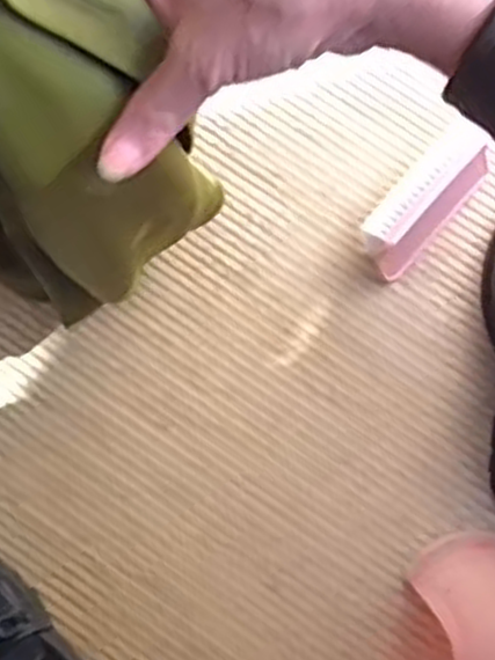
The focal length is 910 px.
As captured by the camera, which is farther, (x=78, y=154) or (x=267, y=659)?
(x=267, y=659)

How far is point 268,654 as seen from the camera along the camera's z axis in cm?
69.3

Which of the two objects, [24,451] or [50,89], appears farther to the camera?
[24,451]

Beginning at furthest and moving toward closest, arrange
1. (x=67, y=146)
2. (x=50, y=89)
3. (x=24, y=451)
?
1. (x=24, y=451)
2. (x=67, y=146)
3. (x=50, y=89)

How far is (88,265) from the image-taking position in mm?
478

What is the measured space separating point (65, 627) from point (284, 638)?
0.163m

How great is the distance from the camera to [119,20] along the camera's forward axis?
0.968ft

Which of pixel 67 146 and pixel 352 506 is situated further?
pixel 352 506

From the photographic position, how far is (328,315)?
2.354 ft

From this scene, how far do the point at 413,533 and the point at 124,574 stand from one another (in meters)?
0.219

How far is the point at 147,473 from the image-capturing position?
2.288ft

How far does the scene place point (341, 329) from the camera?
0.717 metres

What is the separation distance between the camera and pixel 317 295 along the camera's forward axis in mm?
719

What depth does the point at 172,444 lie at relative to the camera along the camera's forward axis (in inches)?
27.58

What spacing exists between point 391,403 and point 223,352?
135mm

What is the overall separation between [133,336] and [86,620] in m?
0.212

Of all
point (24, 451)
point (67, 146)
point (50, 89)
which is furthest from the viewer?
point (24, 451)

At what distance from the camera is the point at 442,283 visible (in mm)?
736

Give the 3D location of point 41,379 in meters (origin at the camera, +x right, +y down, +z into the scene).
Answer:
(-0.158, 0.037, 0.691)

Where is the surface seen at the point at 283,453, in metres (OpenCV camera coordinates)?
(0.027, 0.094, 0.706)

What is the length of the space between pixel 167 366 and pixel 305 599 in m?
0.203

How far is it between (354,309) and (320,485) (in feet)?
0.454

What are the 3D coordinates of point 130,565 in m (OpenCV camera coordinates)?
(-0.089, 0.176, 0.689)
